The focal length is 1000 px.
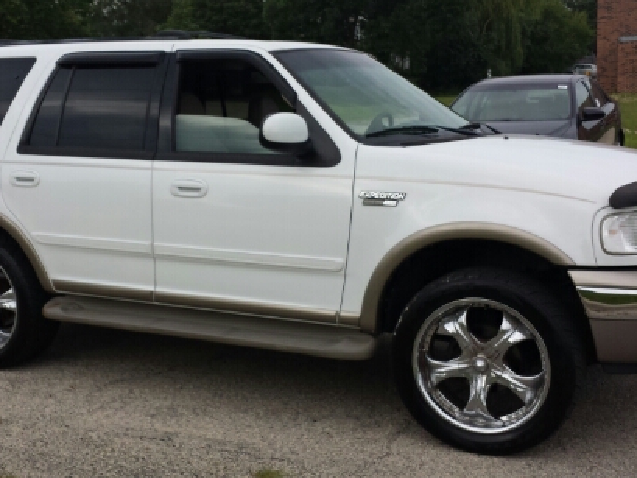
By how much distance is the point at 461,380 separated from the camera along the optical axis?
4.80 m

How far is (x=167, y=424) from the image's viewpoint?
5000 millimetres

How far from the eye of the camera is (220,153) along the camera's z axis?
514cm

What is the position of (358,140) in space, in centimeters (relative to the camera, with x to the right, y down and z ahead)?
(20, -48, 485)

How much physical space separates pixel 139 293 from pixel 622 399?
8.60ft

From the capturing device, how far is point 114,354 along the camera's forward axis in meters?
6.34

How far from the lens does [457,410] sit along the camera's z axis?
15.3 ft

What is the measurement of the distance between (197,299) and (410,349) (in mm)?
1216

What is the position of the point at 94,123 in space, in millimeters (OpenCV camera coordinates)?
(-1266, -651, 5552)

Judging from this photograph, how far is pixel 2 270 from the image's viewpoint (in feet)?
19.1

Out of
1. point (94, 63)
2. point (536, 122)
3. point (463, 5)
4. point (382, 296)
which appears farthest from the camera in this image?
point (463, 5)

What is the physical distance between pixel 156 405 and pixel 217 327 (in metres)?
0.56

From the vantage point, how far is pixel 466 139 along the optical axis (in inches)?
203

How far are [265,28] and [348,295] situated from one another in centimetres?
7358

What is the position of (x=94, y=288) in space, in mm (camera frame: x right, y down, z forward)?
(-1256, 280, 5524)

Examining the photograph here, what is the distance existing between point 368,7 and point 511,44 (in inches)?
439

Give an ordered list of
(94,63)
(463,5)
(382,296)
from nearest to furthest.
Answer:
(382,296)
(94,63)
(463,5)

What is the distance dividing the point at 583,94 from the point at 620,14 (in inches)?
1768

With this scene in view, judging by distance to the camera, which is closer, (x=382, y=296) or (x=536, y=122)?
(x=382, y=296)

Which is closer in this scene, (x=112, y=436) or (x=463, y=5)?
(x=112, y=436)

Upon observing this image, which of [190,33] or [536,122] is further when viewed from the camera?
[536,122]

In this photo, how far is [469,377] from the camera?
4656 mm

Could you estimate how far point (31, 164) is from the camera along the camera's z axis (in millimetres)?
5615
